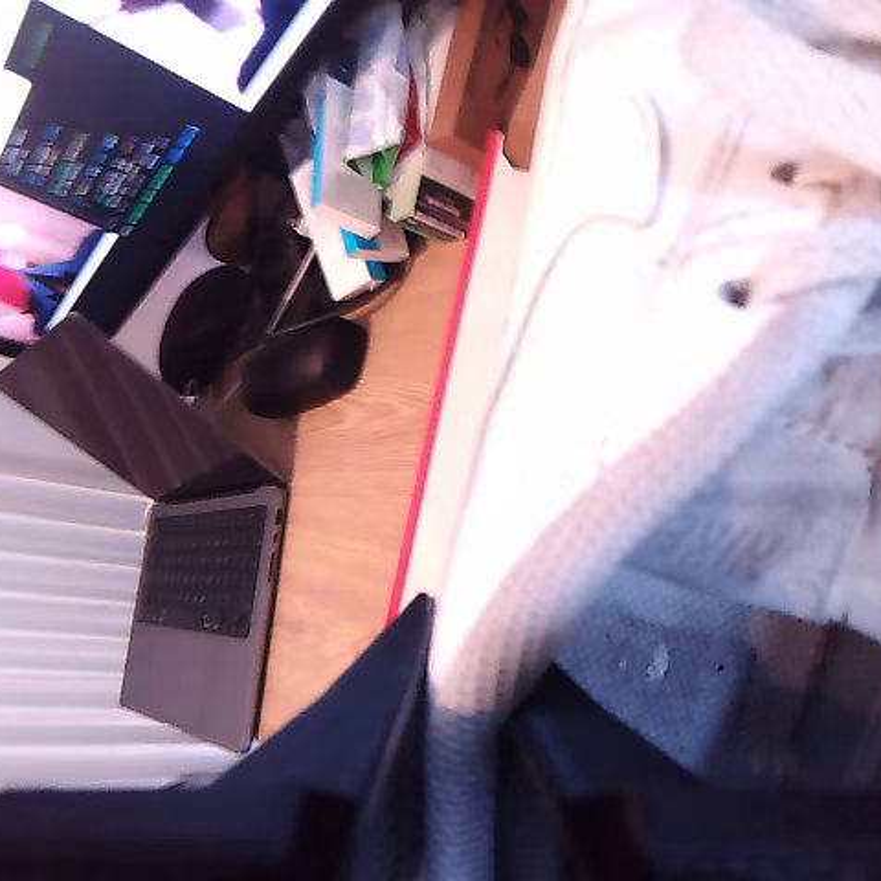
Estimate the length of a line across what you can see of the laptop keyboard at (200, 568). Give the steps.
True span ≈ 11.4 cm
Opposite edges: (192, 628), (209, 512)
Apparent span = √((209 − 192)² + (628 − 512)²) = 117 px
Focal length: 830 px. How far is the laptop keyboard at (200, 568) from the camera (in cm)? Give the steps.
Depth = focal length × true span ÷ apparent span = 830 × 11.4 ÷ 117 = 80.9 cm
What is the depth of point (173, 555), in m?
0.894
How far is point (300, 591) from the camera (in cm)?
68.7
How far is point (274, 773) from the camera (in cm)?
8.0
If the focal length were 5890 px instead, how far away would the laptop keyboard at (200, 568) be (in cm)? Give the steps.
Depth = focal length × true span ÷ apparent span = 5890 × 11.4 ÷ 117 = 573.9 cm
